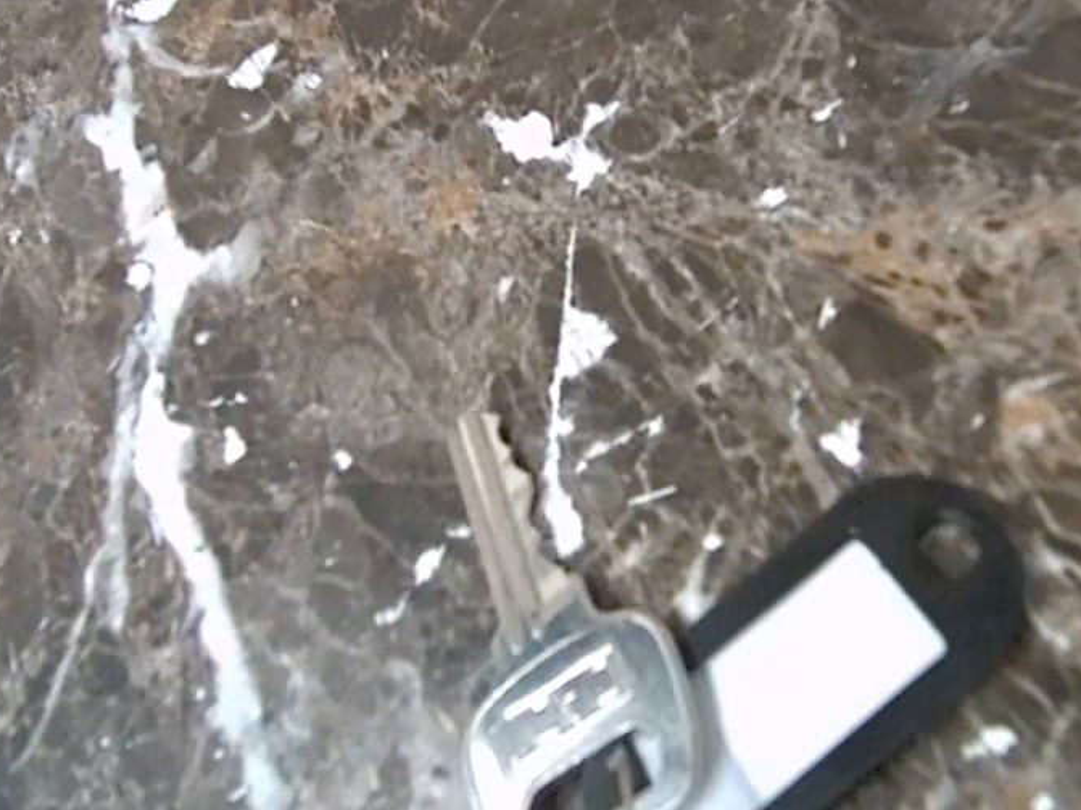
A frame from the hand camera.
The overall length of the black key tag works out to 0.035 meters.
From the lens, the silver key near 600,685 is about 0.110 meters away.
